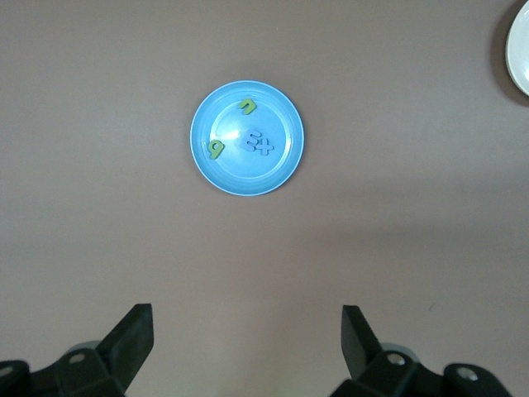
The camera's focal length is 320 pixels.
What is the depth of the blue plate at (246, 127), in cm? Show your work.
Physical span ≈ 19.8 cm
Opposite edges: (247, 80), (247, 195)
Apparent span = 195 − 80 = 115 px
Depth = focal length × physical span / apparent span = 320 × 19.8 / 115 = 55.1 cm
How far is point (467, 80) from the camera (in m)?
0.566
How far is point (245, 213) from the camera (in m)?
0.603
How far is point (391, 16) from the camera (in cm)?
55.0
